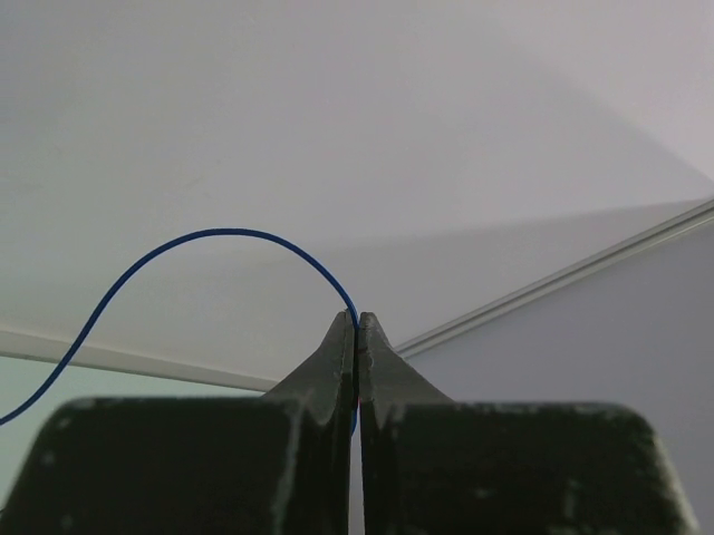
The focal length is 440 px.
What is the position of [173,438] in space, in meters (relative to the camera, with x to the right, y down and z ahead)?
(-0.014, 0.013, 0.033)

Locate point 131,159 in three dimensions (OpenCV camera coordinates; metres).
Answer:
(-0.161, -0.078, 0.303)

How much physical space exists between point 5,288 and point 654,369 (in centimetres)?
96.2

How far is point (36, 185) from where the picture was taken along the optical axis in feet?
0.971

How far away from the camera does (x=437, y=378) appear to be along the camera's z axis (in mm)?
933

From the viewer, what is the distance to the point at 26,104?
0.248 meters

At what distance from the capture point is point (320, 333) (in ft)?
2.393

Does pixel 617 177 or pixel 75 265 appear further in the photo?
pixel 617 177

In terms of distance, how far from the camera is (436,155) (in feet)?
1.353

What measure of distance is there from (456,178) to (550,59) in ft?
0.466

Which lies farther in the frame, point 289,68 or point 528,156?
point 528,156

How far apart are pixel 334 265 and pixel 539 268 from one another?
18.48 inches

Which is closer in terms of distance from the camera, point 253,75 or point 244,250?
point 253,75

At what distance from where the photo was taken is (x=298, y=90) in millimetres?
300

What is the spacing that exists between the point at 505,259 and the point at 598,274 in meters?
0.298

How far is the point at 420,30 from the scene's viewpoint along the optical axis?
0.948 feet

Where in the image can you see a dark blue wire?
(222, 232)

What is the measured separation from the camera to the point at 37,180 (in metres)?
0.293
